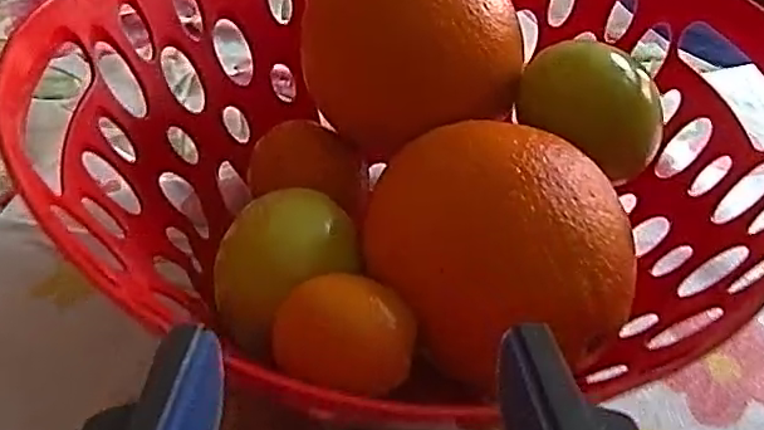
### For someone facing the lens head-on, which arm, left or right, could reach the orange @ (498, 228) without crossing their body?
left

### A card covers exactly one half of the image, right or left. Which half must it be if the part of the red basket @ (184, 42) is showing?
right

